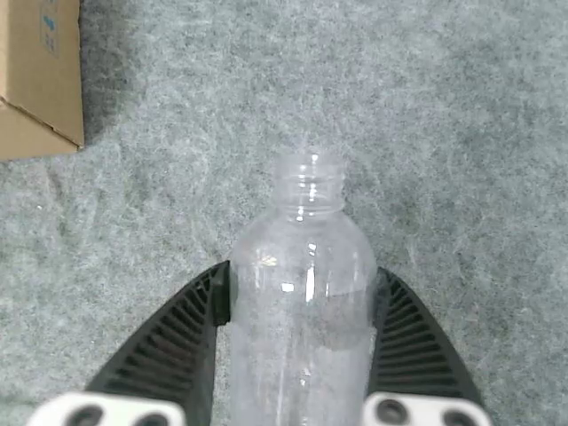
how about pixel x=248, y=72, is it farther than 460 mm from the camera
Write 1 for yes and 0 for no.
0
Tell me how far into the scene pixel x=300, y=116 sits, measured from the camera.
189 mm
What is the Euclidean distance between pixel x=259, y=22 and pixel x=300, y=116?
52 mm
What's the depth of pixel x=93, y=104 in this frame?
190 mm
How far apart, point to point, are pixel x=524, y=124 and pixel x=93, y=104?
202 mm
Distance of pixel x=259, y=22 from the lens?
197 mm
